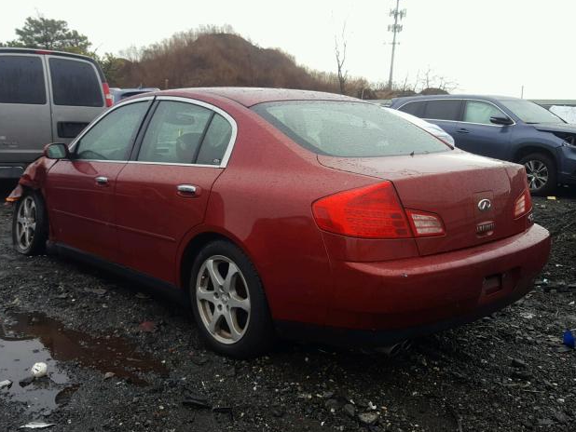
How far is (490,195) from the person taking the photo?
9.23 ft

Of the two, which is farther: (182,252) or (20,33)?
(20,33)

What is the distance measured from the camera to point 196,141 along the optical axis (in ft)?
11.1

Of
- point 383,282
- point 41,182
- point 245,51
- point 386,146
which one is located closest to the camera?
point 383,282

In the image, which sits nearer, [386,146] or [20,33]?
[386,146]

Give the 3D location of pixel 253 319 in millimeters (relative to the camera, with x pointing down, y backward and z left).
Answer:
(537, -2867, 176)

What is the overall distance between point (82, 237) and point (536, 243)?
3.17 metres

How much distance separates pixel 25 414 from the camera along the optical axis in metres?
2.58

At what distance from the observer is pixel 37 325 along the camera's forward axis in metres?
3.65

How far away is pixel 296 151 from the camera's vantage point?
286 cm

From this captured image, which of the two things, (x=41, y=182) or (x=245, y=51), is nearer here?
(x=41, y=182)

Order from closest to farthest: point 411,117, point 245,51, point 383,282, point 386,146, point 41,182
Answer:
1. point 383,282
2. point 386,146
3. point 41,182
4. point 411,117
5. point 245,51

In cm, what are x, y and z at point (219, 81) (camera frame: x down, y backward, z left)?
(-1062, -4379, 540)

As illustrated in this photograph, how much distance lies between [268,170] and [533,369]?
5.99 ft

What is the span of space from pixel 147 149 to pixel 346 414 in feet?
7.07

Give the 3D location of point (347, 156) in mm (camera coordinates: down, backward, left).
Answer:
(-309, -2898, -309)

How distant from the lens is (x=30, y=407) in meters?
2.65

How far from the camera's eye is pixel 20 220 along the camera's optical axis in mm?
5160

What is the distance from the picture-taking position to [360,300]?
246cm

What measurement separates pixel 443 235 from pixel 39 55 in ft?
23.1

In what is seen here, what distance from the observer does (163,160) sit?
11.6 feet

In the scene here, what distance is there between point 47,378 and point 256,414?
1.19m

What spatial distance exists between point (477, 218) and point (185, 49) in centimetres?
4673
